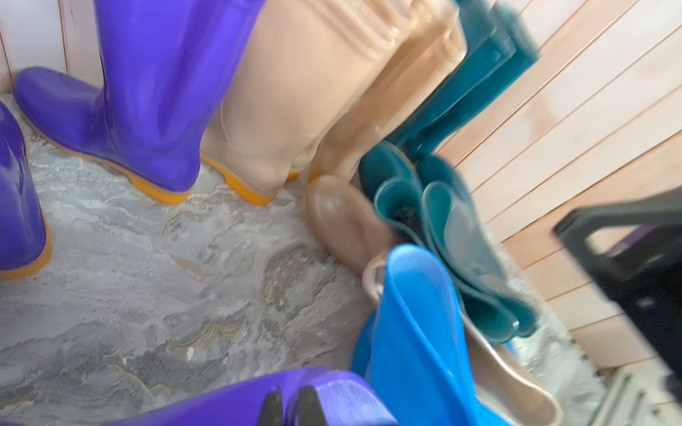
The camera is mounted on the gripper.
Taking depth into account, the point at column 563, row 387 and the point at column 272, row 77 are 62.2cm apart.
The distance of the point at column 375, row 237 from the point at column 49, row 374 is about 36.4cm.
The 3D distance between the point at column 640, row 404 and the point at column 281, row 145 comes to 74.4cm.
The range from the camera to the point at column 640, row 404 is 66.7cm.
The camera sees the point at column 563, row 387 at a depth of 59.6cm.
